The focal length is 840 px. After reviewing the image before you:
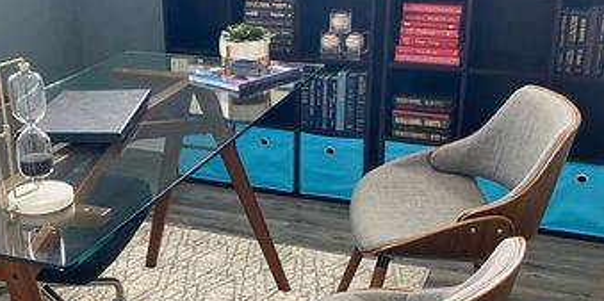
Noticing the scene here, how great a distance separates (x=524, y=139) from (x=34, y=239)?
1323 millimetres

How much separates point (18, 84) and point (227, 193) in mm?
1891

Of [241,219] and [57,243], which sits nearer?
[57,243]

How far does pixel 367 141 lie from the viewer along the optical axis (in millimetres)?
3299

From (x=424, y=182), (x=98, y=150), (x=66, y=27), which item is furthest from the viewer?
(x=66, y=27)

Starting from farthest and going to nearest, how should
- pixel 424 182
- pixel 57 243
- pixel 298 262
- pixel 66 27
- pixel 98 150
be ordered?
pixel 66 27 → pixel 298 262 → pixel 424 182 → pixel 98 150 → pixel 57 243

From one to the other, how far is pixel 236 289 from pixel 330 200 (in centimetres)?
83

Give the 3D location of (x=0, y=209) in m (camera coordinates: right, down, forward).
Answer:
(-0.58, 0.11, 1.57)

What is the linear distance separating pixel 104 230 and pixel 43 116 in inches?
20.9

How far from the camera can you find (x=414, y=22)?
3.13 metres

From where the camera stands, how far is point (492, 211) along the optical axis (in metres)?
1.99

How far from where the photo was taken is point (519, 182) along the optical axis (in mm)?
2233

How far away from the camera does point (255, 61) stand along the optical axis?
2.45 metres

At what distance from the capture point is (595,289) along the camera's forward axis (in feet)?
9.05

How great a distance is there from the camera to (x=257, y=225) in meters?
2.61

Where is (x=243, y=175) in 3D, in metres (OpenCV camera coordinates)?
(-0.18, 0.08, 2.55)

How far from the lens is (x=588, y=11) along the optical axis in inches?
116

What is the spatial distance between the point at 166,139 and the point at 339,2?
1.64 metres

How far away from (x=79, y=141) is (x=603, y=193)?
1.92 metres

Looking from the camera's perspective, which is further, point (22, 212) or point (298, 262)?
point (298, 262)

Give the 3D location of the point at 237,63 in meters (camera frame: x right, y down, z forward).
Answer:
(-0.19, -0.25, 2.45)

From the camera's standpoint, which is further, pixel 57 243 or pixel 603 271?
pixel 603 271

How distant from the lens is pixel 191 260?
9.44 feet
